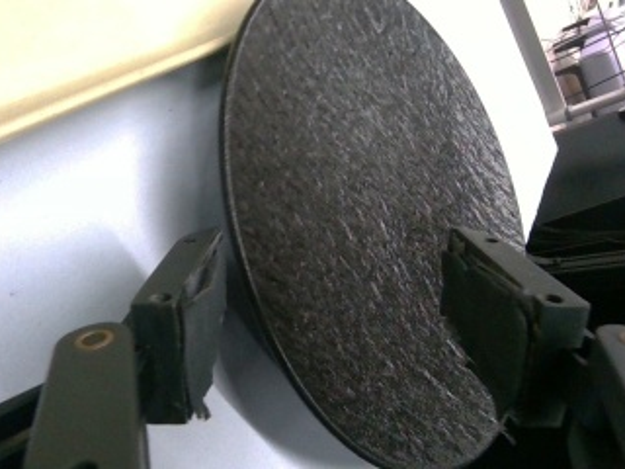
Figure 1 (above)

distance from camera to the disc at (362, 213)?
The disc at (362, 213) sits about 17 centimetres away.
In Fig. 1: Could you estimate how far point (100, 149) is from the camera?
The depth is 11 centimetres.
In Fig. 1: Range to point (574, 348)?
7 centimetres from the camera.
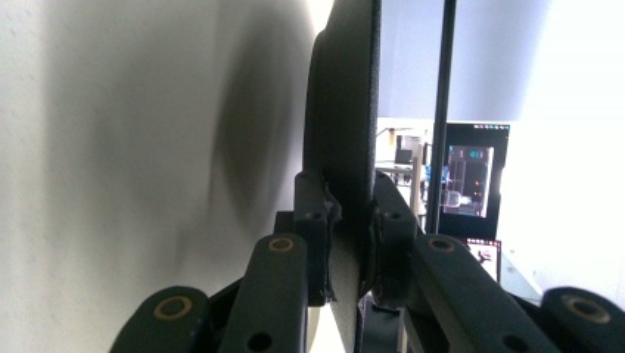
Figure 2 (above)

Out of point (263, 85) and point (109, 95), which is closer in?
Point (109, 95), by the look of it.
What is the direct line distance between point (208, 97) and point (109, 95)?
It comes to 4 centimetres.
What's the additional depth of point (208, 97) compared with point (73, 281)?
The gap is 5 centimetres.
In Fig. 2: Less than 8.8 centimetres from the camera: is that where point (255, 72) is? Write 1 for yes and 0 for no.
0
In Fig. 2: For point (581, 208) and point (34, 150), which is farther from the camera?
Point (581, 208) is further away.
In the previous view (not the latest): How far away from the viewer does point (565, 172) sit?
Roughly 200 centimetres from the viewpoint.
